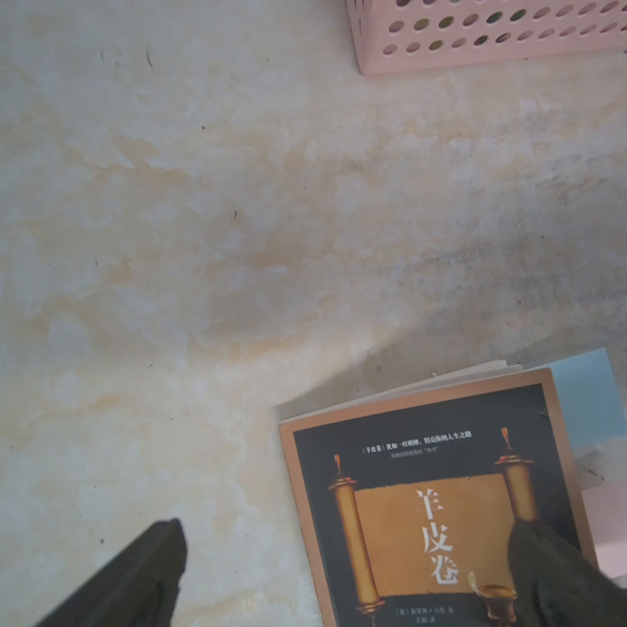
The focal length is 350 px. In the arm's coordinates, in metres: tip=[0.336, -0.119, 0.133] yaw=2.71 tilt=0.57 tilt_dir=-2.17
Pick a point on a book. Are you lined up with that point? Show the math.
Book: at (420, 472)
Where the gripper would land: (312, 442)
Gap right in the image ≈ 0.053 m
Gap up in the image ≈ -0.011 m
Image right, in the arm's axes = (cos(yaw), sin(yaw)) = (cos(2.71), sin(2.71)) = (-0.908, 0.418)
Image up, in the arm's axes = (-sin(yaw), cos(yaw)) = (-0.418, -0.908)
Move = gap right · image right + gap up · image up = 0.053 · (-0.908, 0.418) + (-0.011) · (-0.418, -0.908) = (-0.044, 0.032) m
Target = tip + move = (0.336, -0.119) + (-0.044, 0.032) = (0.292, -0.087) m
Length of the move = √((-0.044)² + 0.032²) = 0.054 m
Lined up (within 0.02 m)? 0.054 ≥ 0.02, so no
